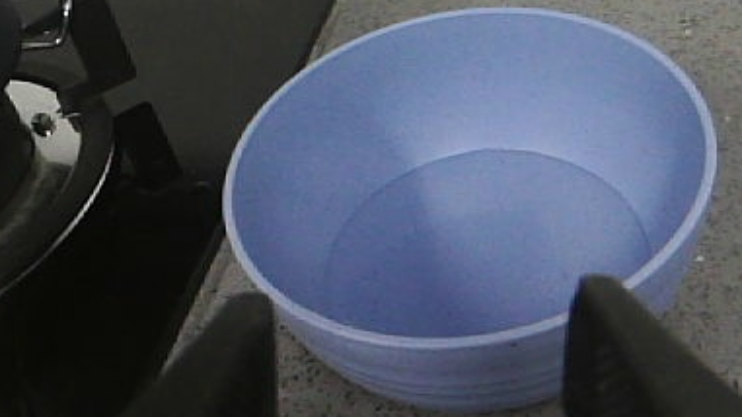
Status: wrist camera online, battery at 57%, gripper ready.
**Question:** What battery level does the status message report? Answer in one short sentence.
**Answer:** The battery level is 57%.

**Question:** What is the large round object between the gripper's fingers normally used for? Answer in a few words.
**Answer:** Holding or mixing food

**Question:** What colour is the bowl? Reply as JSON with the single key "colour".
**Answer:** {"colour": "blue"}

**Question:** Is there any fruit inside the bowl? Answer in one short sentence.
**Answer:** No, there is no fruit inside the bowl.

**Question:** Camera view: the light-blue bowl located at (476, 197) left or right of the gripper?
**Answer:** right

